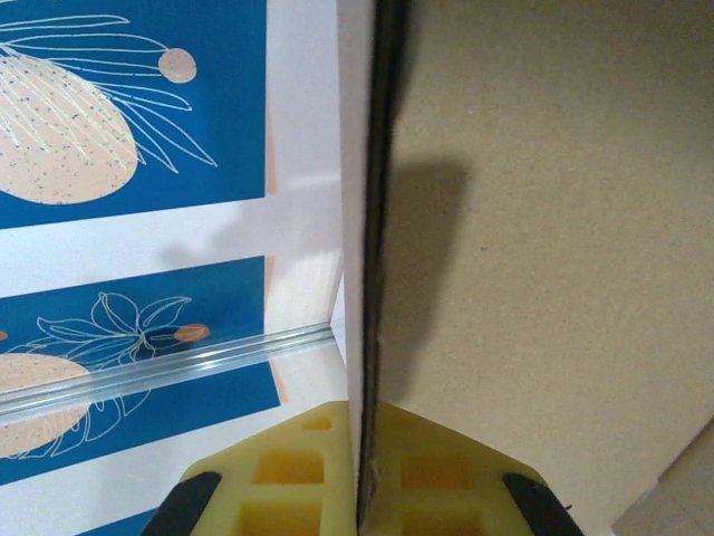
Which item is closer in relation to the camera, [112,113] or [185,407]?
[112,113]

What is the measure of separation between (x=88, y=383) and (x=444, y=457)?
88.9 centimetres

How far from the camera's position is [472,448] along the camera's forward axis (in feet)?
0.232

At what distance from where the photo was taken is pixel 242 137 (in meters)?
0.521

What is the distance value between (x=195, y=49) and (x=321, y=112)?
0.158 meters

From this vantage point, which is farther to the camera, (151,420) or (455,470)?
(151,420)

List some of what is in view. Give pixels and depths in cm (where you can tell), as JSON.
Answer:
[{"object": "blue patterned wall", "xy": [112, 112], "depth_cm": 44.4}, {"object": "paper box", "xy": [536, 223]}]

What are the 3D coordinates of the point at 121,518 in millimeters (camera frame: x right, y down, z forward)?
(-370, 396, 687)

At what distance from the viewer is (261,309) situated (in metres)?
0.820

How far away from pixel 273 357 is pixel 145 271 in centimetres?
34.7

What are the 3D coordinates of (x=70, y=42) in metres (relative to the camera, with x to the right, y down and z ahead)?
(-0.252, -0.199, 0.385)

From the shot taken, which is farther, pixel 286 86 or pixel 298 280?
pixel 298 280

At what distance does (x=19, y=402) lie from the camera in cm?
75.1

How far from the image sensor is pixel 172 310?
2.397ft

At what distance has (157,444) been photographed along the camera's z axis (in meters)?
0.763

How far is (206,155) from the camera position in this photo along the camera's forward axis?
523mm

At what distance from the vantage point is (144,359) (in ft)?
2.662

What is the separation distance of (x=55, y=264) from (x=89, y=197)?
0.127 meters
